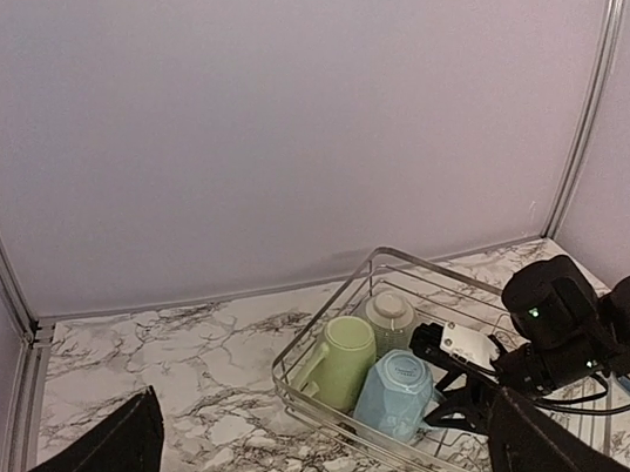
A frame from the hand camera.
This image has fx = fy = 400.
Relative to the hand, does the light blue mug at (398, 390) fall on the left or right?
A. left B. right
B. right
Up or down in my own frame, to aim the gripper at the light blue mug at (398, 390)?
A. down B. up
A. down
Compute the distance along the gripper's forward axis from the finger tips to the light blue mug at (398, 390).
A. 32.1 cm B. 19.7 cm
B. 19.7 cm
